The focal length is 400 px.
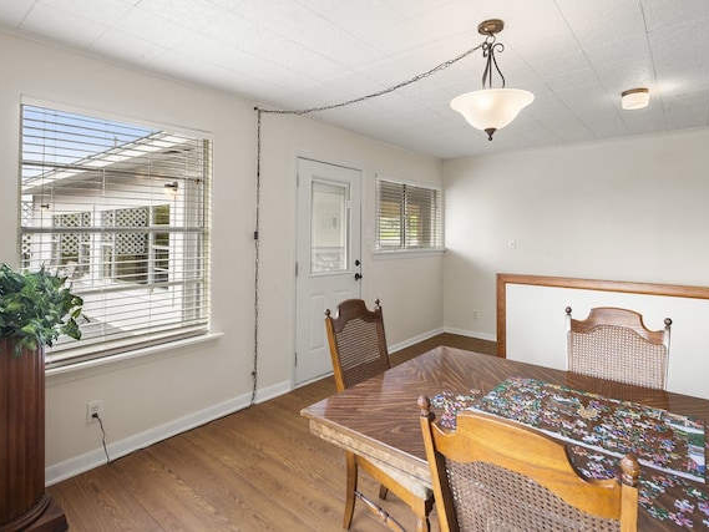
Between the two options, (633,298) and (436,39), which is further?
(633,298)

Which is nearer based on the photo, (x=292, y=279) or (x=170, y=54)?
(x=170, y=54)

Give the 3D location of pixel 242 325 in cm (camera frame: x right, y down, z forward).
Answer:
(-86, 46, 309)

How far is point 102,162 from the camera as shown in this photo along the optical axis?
2353 millimetres

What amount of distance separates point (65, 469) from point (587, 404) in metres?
2.61

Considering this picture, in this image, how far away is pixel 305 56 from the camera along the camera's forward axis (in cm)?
233

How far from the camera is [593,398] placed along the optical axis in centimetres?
150

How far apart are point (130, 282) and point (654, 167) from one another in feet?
15.9

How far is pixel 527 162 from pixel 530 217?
2.16 ft

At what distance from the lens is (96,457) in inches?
91.1

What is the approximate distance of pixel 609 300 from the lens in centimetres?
317

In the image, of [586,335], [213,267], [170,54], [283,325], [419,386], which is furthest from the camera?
[283,325]

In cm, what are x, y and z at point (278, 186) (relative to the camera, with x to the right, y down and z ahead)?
(-62, -65, 329)

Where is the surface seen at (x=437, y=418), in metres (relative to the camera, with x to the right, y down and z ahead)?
(0.28, 0.50, 1.34)

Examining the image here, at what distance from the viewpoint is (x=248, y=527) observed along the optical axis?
1835mm

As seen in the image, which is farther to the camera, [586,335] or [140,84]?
[140,84]

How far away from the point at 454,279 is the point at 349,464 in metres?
4.07

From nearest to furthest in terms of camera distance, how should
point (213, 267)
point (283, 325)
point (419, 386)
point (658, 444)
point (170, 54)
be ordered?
1. point (658, 444)
2. point (419, 386)
3. point (170, 54)
4. point (213, 267)
5. point (283, 325)

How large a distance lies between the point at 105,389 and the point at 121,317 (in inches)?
16.9

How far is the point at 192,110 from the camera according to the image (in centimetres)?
272

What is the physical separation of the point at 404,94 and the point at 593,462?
8.59 feet

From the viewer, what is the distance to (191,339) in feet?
9.10

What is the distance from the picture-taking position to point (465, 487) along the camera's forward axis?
0.88 metres
